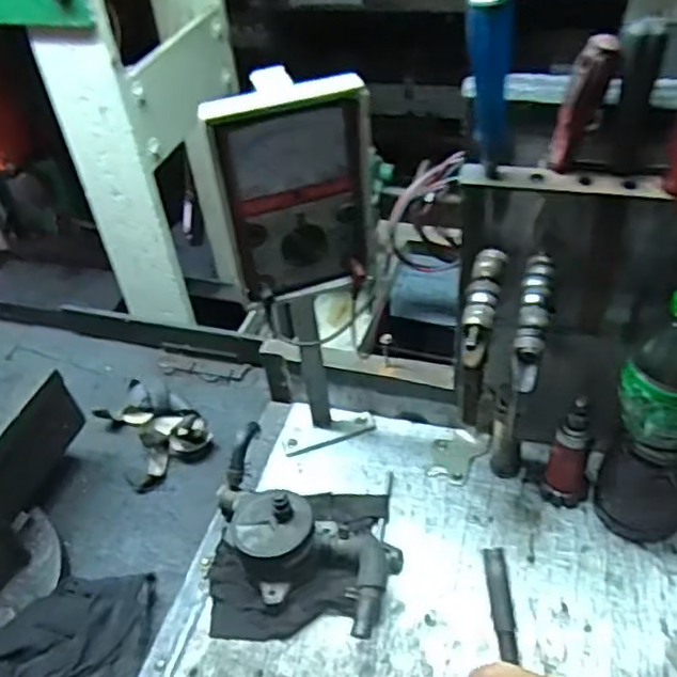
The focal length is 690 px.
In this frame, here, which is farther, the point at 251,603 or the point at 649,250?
the point at 251,603

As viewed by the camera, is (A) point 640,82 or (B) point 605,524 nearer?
(A) point 640,82

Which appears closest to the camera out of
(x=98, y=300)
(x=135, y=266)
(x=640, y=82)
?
(x=640, y=82)

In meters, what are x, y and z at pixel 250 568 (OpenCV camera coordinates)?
(-0.085, 0.221, 0.663)

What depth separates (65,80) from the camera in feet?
2.85

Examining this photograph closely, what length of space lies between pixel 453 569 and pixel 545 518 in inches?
4.29

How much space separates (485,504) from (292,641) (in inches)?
9.27

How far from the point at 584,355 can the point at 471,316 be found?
0.18 meters

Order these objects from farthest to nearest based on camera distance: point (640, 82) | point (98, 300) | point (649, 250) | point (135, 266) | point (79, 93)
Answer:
point (98, 300), point (135, 266), point (79, 93), point (649, 250), point (640, 82)

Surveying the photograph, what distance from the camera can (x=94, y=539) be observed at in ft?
2.50

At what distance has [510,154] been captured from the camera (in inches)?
20.88

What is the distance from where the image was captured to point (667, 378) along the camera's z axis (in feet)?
1.80

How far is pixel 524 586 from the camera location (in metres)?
0.64

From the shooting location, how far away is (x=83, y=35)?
2.681 ft

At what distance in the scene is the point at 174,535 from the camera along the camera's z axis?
770mm

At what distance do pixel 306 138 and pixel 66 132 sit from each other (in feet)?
1.80

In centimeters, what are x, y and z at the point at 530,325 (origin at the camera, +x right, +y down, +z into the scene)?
(14.5, -1.0, 52.3)

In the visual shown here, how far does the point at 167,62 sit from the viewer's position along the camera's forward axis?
3.098 ft

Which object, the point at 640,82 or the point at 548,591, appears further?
the point at 548,591

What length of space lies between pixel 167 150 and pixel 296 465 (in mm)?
492

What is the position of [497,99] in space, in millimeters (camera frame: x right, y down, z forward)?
(106, -160, 463)

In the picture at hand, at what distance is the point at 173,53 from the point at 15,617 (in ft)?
2.39

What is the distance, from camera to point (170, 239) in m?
1.01
